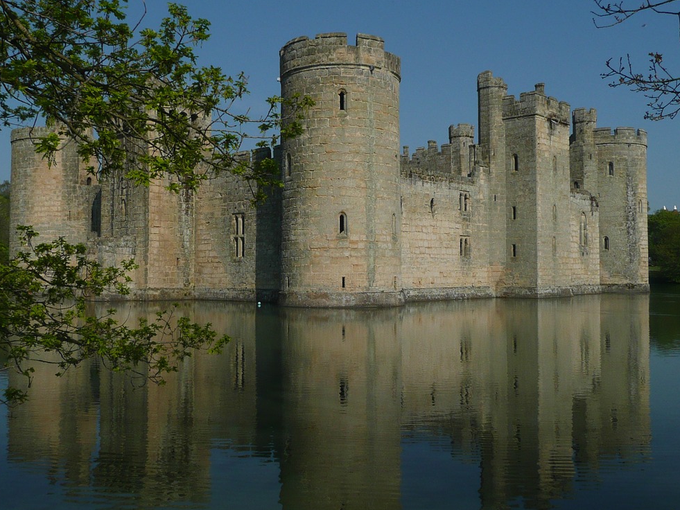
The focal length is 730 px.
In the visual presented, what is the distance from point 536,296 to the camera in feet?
111

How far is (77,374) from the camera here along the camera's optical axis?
11383mm

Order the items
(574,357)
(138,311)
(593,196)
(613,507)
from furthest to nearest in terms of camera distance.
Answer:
(593,196)
(138,311)
(574,357)
(613,507)

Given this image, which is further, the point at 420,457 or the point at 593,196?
the point at 593,196

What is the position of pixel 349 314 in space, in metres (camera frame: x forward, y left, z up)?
(22.77, -0.28, -1.84)

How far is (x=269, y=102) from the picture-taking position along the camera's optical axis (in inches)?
225

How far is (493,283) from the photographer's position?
35.1m

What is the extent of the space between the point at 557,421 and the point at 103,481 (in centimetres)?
486

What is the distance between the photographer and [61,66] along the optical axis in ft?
16.3

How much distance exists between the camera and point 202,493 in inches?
223

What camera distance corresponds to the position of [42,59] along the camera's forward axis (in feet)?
16.0

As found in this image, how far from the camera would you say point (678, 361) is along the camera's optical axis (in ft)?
43.9

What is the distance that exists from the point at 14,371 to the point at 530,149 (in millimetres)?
27299

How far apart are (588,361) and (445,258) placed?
19.3m

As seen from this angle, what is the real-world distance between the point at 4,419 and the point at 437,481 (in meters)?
5.07

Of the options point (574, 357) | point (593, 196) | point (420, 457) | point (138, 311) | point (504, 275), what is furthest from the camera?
point (593, 196)

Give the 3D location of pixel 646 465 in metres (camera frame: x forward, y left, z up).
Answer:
(6.43, -2.67, -1.84)

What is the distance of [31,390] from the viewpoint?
10.1 m

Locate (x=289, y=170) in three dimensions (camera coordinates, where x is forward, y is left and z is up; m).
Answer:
(25.90, 1.79, 3.01)

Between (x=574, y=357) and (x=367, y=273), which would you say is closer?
(x=574, y=357)

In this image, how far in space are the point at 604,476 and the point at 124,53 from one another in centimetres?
508

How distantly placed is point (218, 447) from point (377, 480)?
1759 mm

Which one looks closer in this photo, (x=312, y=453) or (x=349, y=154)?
(x=312, y=453)
